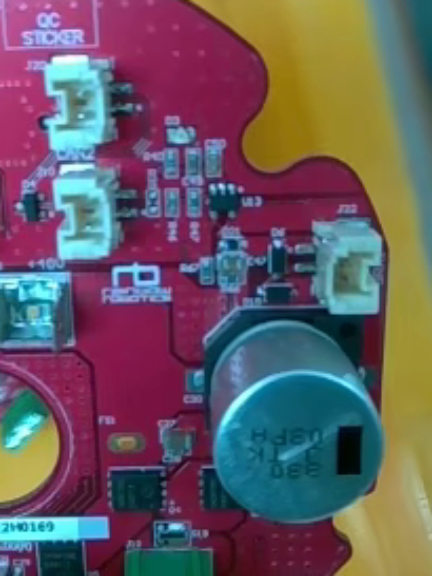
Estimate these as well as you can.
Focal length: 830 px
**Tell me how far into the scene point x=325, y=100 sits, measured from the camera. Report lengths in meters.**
0.170 meters

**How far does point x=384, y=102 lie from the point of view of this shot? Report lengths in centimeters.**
17.1 centimeters

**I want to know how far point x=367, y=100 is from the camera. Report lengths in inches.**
6.7 inches

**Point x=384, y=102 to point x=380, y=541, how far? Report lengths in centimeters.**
16.5 centimeters

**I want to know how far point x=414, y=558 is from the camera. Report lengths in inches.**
8.6 inches

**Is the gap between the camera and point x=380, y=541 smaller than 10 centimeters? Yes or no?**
no

